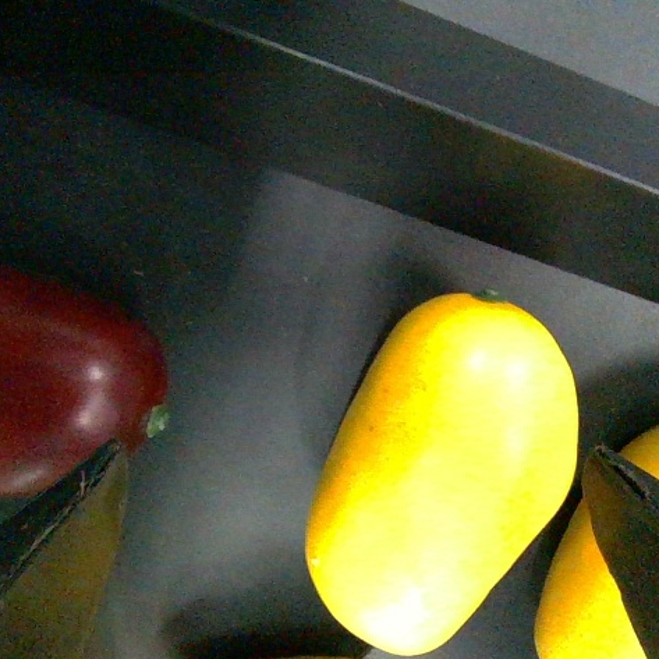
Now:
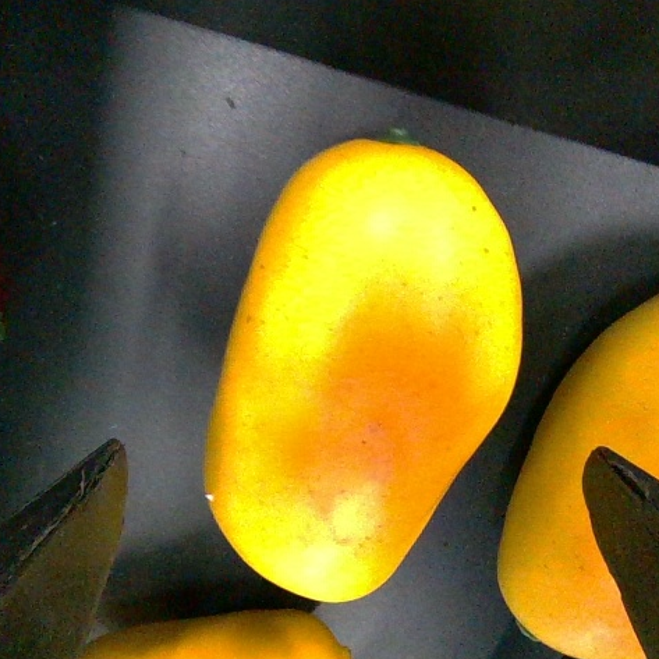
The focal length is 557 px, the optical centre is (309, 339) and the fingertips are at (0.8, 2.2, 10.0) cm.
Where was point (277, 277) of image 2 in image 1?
[396, 400]
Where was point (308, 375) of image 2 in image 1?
[411, 475]
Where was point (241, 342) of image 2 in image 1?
[359, 444]
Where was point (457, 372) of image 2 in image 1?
[526, 482]
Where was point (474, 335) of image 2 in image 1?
[542, 455]
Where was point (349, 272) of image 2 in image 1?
[453, 402]
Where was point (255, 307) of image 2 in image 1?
[376, 420]
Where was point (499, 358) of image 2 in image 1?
[558, 473]
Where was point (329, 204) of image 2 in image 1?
[441, 347]
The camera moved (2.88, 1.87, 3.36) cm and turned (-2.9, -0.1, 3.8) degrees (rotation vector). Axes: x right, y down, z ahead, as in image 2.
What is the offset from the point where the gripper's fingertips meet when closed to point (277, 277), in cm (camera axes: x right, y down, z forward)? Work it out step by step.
In image 1: (396, 400)
Lens distortion: small
With the camera's turn undone = (396, 400) rotated by (2.9, 0.1, -3.8) degrees = (400, 366)
Parallax in x = 400 - 277 = 123 px
Pixels from centre = 400 - 309 = 91 px
Depth = (focal length * move right - pixels from centre * move ahead) / parallax = (557 * 2.88 - 91 * 3.36) / 123 = (1604.16 - 305.76) / 123 = 1298.4 / 123 = 10.6 cm
Right of the camera = (x - centre x) * depth / focal length = (277 - 309) * 10.6 / 557 = -0.6 cm
Down from the camera = (y - centre y) * depth / focal length = (277 - 339) * 10.6 / 557 = -1.2 cm
Offset = (right, down, depth) - fingertips = (-0.6, -1.2, 10.6) - (0.8, 2.2, 10.0) = (-1.4, -3.4, 0.6) cm
Between the fingers? no
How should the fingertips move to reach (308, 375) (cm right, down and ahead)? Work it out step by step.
In image 1: (411, 475)
Lens distortion: small
With the camera's turn undone = (411, 475) rotated by (2.9, 0.1, -3.8) degrees = (419, 439)
Parallax in x = 419 - 308 = 111 px
Pixels from centre = 419 - 309 = 110 px
Depth = (focal length * move right - pixels from centre * move ahead) / parallax = (557 * 2.88 - 110 * 3.36) / 111 = (1604.16 - 369.6) / 111 = 1234.56 / 111 = 11.1 cm
Right of the camera = (x - centre x) * depth / focal length = (308 - 309) * 11.1 / 557 = 0.0 cm
Down from the camera = (y - centre y) * depth / focal length = (375 - 339) * 11.1 / 557 = 0.7 cm
Offset = (right, down, depth) - fingertips = (0.0, 0.7, 11.1) - (0.8, 2.2, 10.0) = (-0.8, -1.5, 1.1) cm
Between the fingers? no
